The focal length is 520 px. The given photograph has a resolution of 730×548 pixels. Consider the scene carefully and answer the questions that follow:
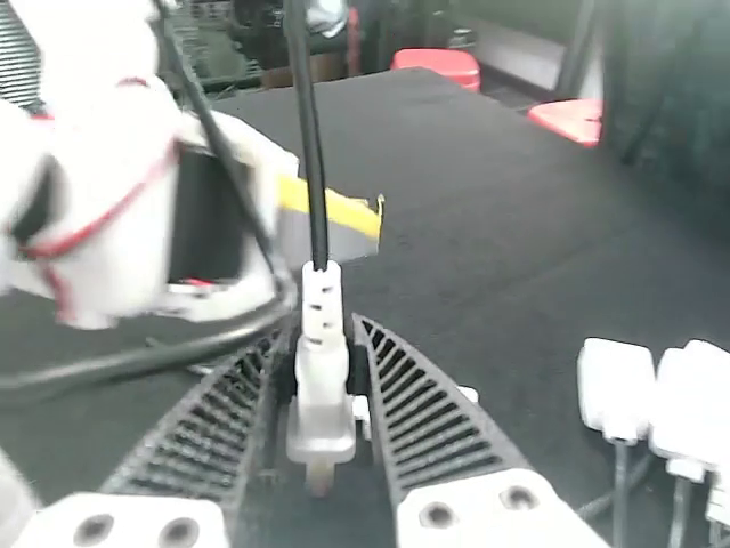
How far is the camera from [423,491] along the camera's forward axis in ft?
0.261

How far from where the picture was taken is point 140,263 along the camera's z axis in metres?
0.133

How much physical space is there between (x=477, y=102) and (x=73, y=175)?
56.1cm

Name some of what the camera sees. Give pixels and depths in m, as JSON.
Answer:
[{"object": "white plug", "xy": [314, 400], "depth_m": 0.119}]

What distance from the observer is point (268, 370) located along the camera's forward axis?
112 mm

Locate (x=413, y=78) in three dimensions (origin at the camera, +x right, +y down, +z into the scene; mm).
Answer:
(72, -246, 681)

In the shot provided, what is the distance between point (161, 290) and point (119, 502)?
7.3 centimetres

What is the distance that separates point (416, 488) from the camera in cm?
8.2

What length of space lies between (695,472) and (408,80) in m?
0.562

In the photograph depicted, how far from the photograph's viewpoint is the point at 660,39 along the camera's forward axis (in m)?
0.390

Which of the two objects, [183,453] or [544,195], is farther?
[544,195]

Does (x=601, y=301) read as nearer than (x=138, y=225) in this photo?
No

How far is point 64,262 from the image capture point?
0.127m

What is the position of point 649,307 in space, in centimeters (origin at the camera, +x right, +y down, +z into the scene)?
(18.4, 2.6, 33.0)

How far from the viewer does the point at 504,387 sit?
27.8 cm

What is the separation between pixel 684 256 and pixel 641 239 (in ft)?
0.101

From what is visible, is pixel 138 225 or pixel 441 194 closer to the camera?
pixel 138 225

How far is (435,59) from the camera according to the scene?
4.641ft
